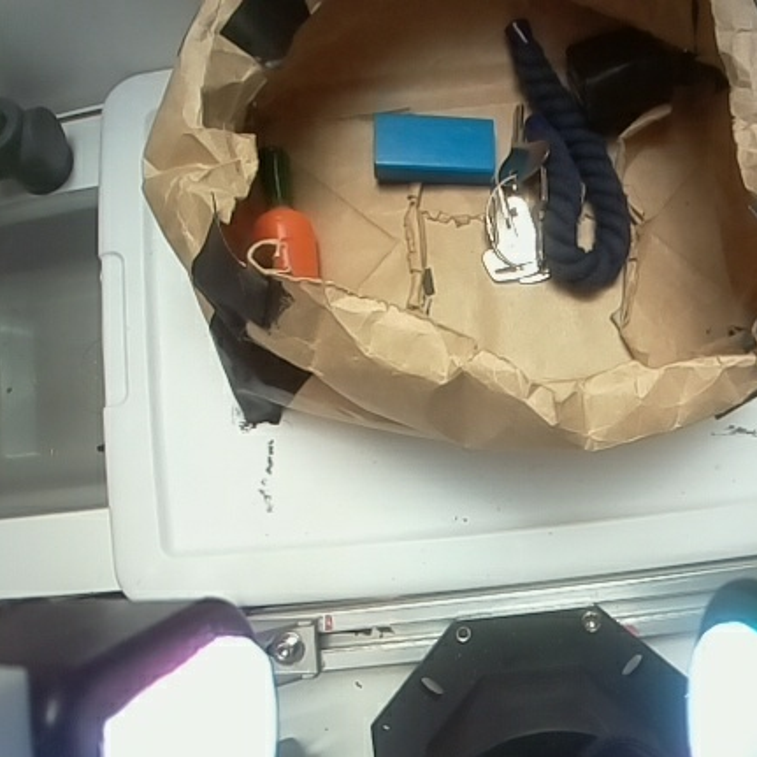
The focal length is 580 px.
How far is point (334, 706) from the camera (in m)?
0.287
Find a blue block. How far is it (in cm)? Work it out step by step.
Location: (417, 148)
Edge pixels: (375, 147), (496, 151)
Span in pixels = √((496 - 375)² + (151 - 147)²) = 121 px
True span ≈ 6.2 cm
Distance from the camera = focal length · true span / span in pixels = 580 · 6.2 / 121 = 29.7 cm
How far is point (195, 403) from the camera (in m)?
0.300
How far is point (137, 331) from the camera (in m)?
0.304
